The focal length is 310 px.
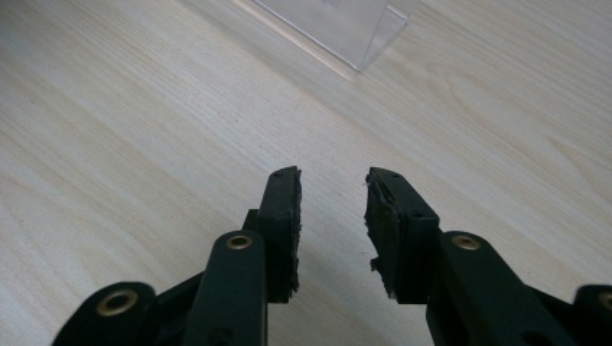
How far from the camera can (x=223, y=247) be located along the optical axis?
68mm

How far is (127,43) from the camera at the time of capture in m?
0.170

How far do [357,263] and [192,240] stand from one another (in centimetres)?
7.3

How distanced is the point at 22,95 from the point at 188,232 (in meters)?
0.106

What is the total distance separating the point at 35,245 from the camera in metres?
0.123

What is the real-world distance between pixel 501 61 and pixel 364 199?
0.149 meters

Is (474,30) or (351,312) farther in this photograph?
(474,30)

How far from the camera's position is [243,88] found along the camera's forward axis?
169 mm

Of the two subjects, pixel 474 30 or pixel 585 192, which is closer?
pixel 585 192

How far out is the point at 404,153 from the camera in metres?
0.169

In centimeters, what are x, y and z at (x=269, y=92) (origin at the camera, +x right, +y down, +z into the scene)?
(-2.0, -4.3, 17.1)

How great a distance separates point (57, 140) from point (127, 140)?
30 mm

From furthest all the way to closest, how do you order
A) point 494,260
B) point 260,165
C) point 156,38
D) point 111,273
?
1. point 156,38
2. point 260,165
3. point 111,273
4. point 494,260

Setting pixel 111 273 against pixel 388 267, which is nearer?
pixel 388 267

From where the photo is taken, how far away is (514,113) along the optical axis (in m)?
0.194

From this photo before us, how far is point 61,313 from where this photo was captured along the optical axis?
0.116 meters

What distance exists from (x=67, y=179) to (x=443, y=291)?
152 millimetres

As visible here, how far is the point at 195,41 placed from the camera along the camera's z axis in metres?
0.178

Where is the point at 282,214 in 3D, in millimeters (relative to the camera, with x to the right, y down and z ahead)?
(-6, 10, 76)

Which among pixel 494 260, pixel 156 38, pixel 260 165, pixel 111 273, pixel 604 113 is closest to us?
pixel 494 260

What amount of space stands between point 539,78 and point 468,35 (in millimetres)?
55

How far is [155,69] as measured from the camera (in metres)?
0.166

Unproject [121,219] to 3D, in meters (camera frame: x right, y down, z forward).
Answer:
(-0.078, 0.020, 0.132)
